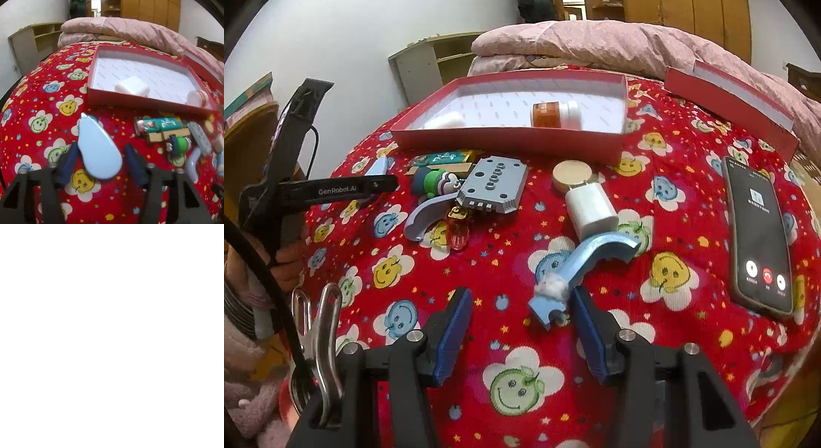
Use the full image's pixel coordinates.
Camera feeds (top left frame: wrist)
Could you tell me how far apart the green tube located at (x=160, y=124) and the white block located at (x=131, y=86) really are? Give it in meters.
~0.070m
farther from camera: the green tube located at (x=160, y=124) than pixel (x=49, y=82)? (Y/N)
N
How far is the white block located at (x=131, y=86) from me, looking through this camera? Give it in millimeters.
~156mm
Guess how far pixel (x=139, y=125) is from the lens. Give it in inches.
~5.2in
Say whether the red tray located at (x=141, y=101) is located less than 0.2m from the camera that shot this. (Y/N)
Y
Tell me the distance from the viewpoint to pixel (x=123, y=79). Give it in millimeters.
~197mm
